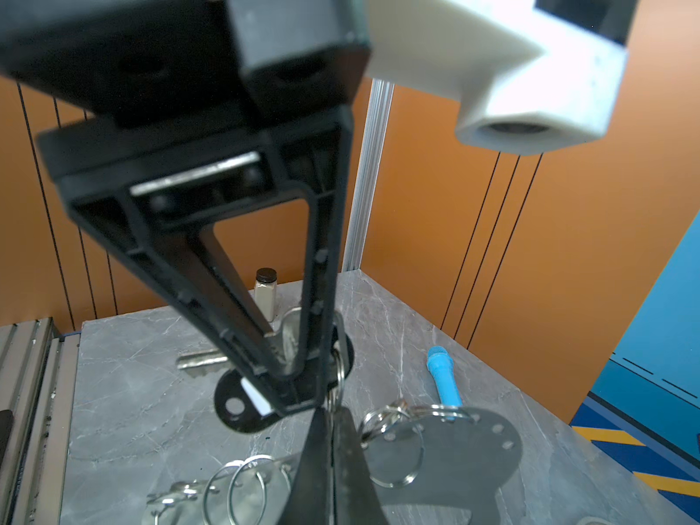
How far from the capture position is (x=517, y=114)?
77 millimetres

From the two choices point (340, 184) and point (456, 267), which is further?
point (456, 267)

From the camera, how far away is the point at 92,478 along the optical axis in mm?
336

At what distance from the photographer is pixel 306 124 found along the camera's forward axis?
61 mm

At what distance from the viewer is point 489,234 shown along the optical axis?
0.628 meters

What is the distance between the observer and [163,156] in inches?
2.30

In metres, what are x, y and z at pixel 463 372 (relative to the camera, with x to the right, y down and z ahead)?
(0.230, 0.211, 0.630)

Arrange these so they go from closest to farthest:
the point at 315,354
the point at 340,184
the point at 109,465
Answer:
the point at 340,184, the point at 315,354, the point at 109,465

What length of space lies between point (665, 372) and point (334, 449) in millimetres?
607

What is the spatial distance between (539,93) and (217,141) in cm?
7.8

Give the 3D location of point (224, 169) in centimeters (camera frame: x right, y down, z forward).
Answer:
(-2.7, -1.9, 6.1)

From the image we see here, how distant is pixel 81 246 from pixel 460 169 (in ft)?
2.555

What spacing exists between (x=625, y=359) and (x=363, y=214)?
627 mm

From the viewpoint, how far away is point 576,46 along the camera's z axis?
73mm

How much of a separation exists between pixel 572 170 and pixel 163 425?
0.735m

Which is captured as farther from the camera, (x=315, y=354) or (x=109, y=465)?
(x=109, y=465)

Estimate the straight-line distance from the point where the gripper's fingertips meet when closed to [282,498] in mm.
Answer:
351

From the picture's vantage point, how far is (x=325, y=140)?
0.212 ft

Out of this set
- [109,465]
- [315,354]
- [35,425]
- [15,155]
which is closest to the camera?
[315,354]

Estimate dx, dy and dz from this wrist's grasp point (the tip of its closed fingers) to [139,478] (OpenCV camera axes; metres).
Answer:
(-0.248, 0.197, 0.251)

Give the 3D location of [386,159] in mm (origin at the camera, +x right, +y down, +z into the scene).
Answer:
(98, -271, 821)

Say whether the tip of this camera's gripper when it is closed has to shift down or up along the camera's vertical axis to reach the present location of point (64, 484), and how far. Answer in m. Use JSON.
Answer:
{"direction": "down", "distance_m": 0.193}

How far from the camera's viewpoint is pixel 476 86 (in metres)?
0.085

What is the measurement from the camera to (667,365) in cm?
45.9

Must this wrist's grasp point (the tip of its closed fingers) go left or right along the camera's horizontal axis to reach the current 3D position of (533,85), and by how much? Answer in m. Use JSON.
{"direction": "right", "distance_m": 0.053}

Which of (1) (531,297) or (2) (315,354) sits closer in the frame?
(2) (315,354)
